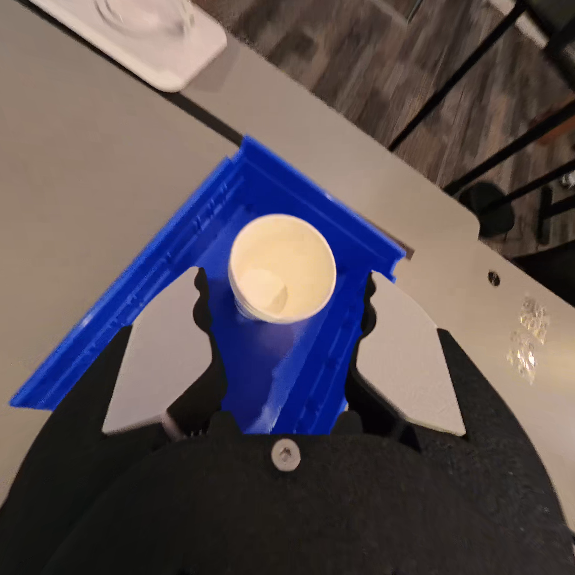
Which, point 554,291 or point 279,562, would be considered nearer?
point 279,562

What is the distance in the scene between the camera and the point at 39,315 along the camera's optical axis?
0.806 feet

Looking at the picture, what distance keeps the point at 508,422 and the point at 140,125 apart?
43.6cm

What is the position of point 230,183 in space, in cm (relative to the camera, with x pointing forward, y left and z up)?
(26.4, 6.3, 11.4)

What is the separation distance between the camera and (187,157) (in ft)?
1.079

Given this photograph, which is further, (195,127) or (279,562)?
(195,127)

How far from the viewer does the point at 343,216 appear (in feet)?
0.883

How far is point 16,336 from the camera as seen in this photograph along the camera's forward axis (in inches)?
9.33

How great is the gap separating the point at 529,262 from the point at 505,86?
8.044 feet

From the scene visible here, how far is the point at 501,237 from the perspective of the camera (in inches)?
63.68

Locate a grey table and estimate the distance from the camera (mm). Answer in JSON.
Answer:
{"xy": [78, 155], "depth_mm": 288}

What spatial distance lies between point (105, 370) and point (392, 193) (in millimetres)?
470

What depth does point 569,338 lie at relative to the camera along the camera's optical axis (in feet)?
1.740

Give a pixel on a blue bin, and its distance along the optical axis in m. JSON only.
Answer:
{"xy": [174, 258], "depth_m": 0.239}

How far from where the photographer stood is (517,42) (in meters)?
2.348

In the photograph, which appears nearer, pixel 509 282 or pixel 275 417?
pixel 275 417

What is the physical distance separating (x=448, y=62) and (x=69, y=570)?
2923 millimetres

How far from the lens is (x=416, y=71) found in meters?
1.756

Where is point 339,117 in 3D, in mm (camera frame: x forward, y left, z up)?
(428, -92, 302)
